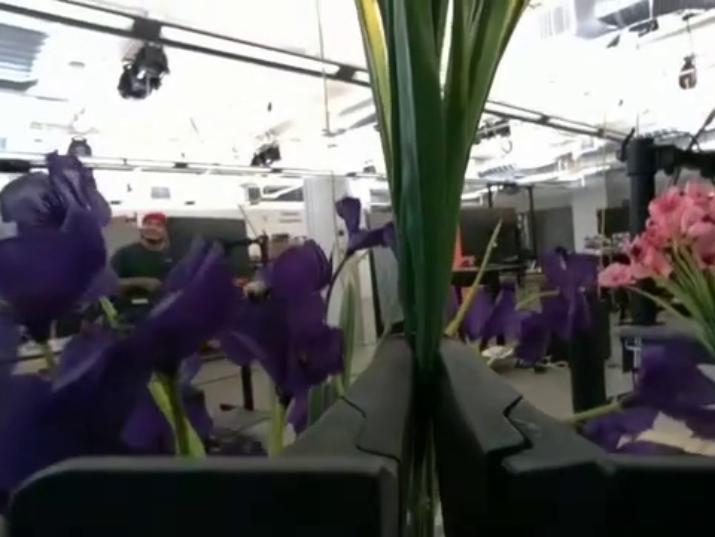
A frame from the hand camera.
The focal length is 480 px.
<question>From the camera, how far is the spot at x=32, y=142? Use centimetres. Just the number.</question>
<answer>393.9</answer>
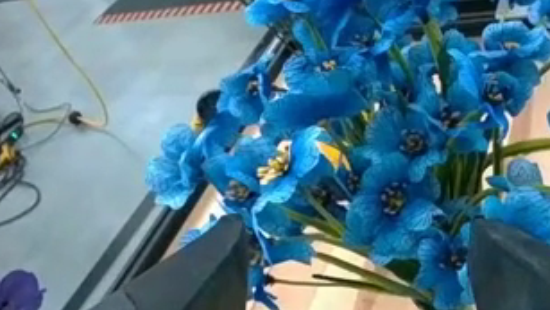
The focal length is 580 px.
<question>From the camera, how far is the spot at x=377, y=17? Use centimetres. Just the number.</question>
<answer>20.1</answer>
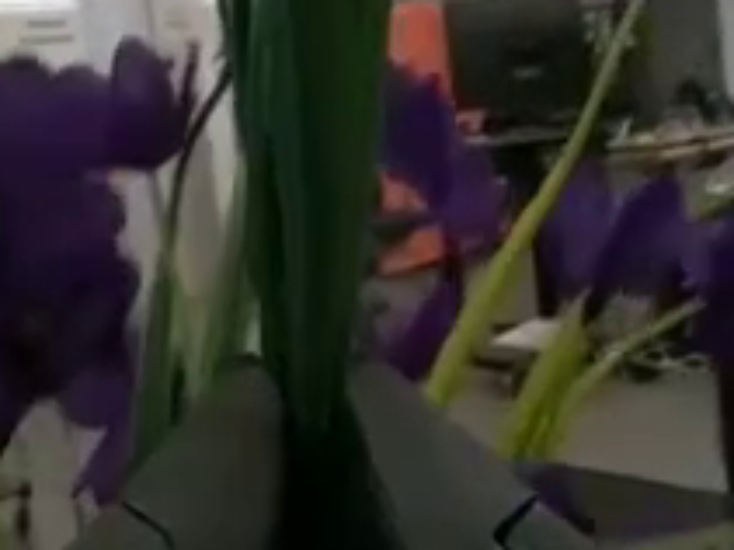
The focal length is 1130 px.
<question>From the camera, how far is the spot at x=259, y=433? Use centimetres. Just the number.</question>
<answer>8.7</answer>
